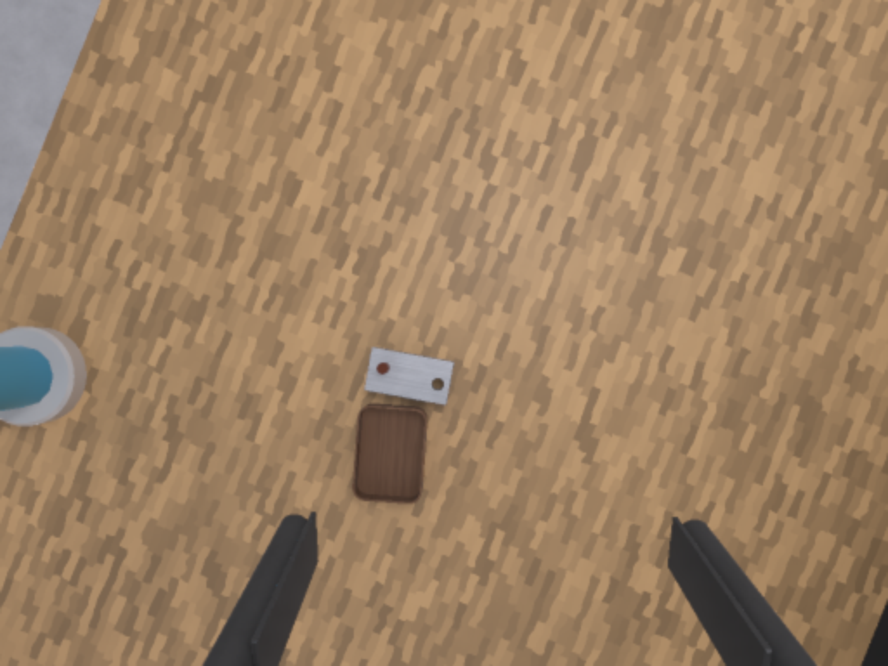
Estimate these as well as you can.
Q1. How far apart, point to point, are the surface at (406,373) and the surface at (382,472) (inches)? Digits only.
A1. 3.8

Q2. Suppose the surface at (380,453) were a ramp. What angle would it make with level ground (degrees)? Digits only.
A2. 0

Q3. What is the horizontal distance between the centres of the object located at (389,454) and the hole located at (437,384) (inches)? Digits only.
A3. 3.0

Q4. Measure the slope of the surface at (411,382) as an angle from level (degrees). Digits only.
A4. 0

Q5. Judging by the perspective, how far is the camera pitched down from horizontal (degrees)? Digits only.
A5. 89

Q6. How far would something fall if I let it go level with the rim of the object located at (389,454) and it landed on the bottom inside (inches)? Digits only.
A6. 0.6

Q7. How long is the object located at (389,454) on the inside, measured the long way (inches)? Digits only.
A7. 3.2

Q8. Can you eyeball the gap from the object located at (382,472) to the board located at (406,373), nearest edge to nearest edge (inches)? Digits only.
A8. 0.3

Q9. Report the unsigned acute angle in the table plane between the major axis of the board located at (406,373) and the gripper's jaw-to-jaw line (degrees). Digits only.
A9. 10

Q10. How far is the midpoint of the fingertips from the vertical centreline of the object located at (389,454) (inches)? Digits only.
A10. 3.4

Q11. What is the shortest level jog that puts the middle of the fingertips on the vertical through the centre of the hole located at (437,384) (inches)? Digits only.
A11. 0.9

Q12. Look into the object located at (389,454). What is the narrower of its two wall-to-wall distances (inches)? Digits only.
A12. 2.3

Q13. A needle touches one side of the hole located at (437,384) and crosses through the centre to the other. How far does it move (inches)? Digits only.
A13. 0.5

